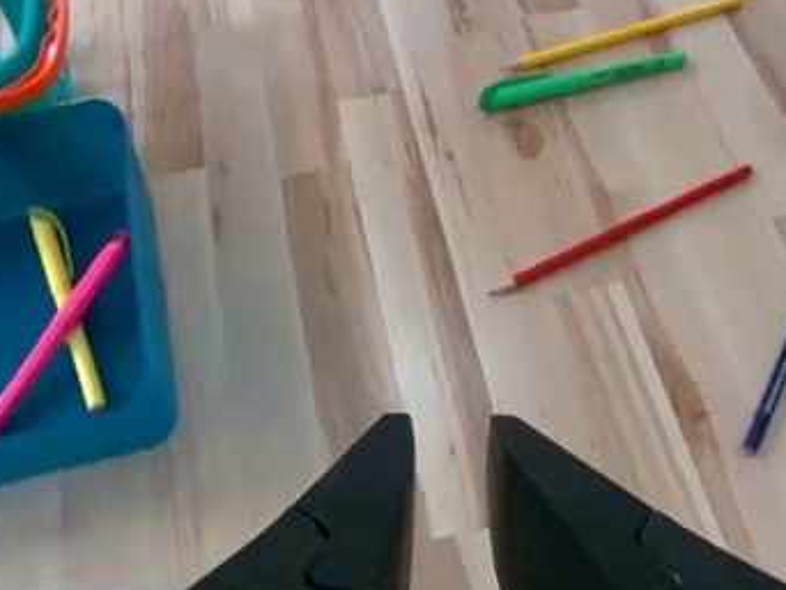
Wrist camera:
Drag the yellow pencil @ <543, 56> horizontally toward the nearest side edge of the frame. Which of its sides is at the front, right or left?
right
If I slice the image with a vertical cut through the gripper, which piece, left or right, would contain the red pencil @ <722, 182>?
right
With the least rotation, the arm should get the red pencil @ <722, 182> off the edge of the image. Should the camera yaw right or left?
left
